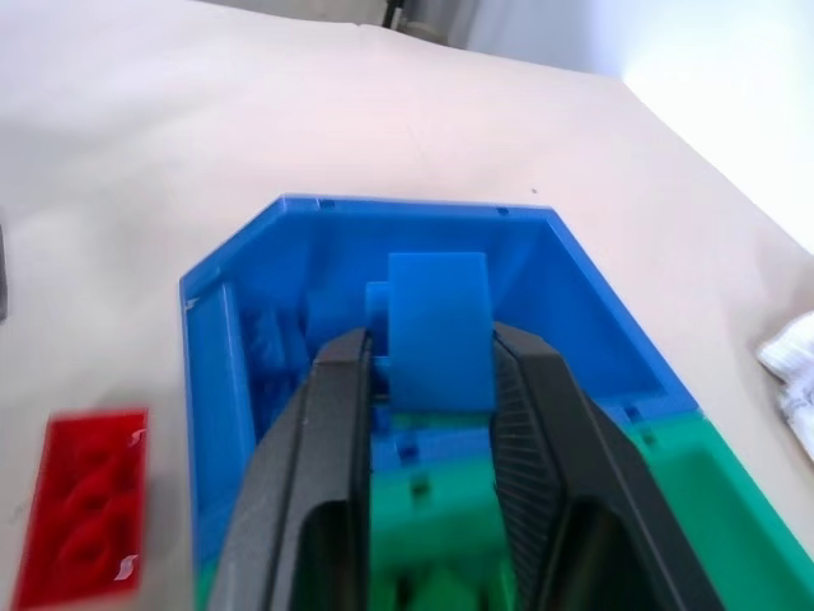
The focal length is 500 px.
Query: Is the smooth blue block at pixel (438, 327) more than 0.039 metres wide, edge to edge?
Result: No.
